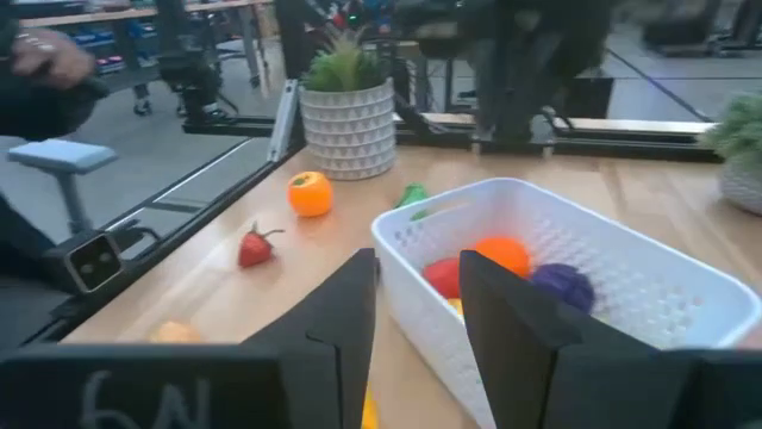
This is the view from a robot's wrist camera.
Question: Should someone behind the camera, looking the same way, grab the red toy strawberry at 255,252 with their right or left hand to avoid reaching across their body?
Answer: left

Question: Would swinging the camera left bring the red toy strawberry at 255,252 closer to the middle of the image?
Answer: yes

